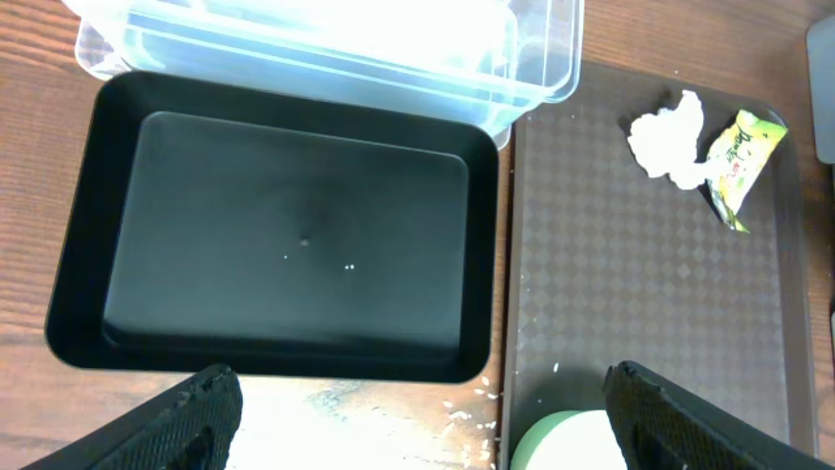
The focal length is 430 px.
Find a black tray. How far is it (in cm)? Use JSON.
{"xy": [279, 242], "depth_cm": 30.9}
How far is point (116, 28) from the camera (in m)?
0.25
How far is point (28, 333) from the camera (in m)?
0.27
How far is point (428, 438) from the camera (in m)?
0.31
